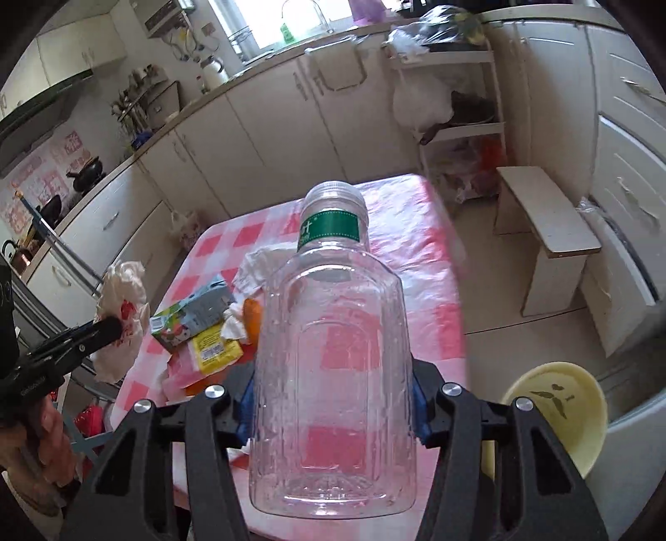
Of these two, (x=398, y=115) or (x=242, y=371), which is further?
(x=398, y=115)

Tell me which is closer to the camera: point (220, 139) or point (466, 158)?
point (466, 158)

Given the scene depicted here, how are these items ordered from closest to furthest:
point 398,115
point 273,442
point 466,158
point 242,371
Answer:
point 273,442, point 242,371, point 398,115, point 466,158

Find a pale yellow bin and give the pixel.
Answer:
(558, 412)

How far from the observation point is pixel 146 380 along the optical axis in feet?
0.983

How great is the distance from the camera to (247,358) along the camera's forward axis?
272 millimetres

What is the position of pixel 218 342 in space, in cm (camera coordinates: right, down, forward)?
(-13.4, 7.4, 27.3)

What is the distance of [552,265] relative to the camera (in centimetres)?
42.5

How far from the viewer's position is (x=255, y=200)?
133.1 cm

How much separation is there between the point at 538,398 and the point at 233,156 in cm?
146.3

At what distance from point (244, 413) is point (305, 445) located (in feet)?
0.078

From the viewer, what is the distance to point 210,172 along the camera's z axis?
1.198 meters

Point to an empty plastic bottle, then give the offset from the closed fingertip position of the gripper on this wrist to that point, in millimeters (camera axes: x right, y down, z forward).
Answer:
[333, 366], offset (-1, -7, -46)

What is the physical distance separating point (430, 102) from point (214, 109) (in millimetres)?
951

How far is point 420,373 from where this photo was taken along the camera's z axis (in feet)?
0.304

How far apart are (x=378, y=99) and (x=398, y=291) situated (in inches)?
41.41

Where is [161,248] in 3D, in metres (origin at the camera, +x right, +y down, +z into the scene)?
(-1.036, -0.184, 1.295)

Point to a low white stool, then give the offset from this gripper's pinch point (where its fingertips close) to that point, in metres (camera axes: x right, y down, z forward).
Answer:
(541, 217), offset (0.491, -0.182, 0.313)

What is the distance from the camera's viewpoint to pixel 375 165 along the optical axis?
1.098m

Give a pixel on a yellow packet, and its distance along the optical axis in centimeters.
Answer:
[214, 348], 26.7 centimeters

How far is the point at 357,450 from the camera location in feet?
0.224
